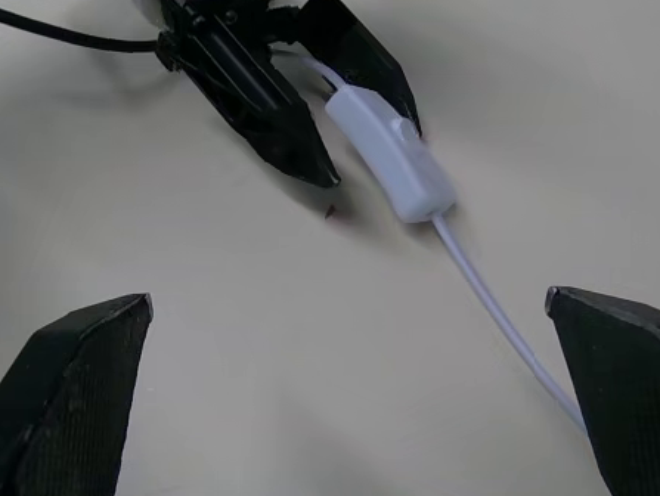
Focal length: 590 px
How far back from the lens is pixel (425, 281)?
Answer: Approximately 20.7 cm
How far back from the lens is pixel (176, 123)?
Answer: Approximately 25.5 cm
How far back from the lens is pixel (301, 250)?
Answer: Approximately 21.9 cm
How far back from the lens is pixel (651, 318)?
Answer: Approximately 8.0 cm
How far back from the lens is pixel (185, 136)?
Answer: Approximately 25.1 cm
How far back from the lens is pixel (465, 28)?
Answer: Approximately 27.4 cm
